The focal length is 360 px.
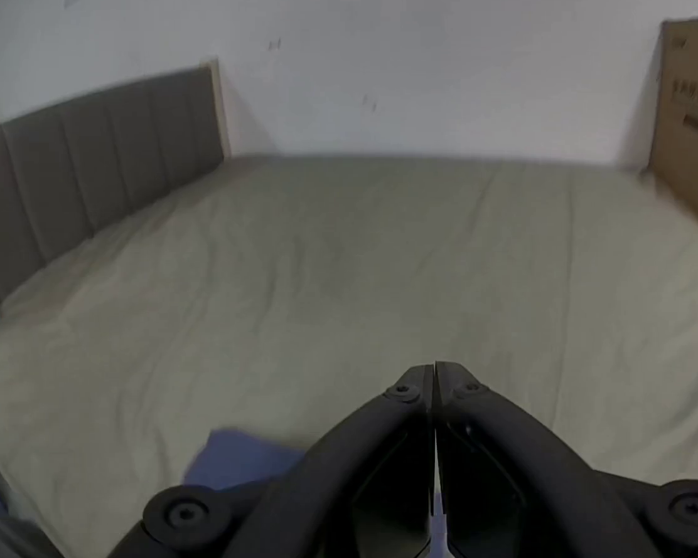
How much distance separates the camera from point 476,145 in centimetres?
99.1

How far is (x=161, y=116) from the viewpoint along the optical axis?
0.959 meters

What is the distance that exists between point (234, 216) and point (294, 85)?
0.587m

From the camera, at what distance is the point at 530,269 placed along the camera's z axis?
1.602 feet

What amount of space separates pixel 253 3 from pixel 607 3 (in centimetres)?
114.1

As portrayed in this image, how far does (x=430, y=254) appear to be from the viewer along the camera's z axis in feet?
1.842

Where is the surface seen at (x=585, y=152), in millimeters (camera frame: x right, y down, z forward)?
(719, -379, 875)

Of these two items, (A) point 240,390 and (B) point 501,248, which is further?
(B) point 501,248

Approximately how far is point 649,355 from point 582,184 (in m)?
0.586

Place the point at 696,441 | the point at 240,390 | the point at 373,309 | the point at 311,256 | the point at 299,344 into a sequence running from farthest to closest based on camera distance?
the point at 311,256 > the point at 373,309 > the point at 299,344 > the point at 240,390 > the point at 696,441

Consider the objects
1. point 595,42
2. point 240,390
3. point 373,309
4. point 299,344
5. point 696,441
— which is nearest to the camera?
point 696,441

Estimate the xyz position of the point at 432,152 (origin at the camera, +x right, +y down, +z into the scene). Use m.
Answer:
(0.257, -0.401, 1.054)

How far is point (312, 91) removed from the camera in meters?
1.070

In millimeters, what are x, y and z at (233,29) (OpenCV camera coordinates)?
(-467, -838, 1029)

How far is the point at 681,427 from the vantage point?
0.753 ft

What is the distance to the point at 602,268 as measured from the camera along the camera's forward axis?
457 millimetres

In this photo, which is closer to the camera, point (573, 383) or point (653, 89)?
point (573, 383)

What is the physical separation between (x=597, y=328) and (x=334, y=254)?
41.3 centimetres

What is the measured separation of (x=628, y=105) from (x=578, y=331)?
87.4 centimetres

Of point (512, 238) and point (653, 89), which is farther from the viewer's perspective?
point (653, 89)

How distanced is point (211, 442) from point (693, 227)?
90.1 cm

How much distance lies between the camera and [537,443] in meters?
0.063

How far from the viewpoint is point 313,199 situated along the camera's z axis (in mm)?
811
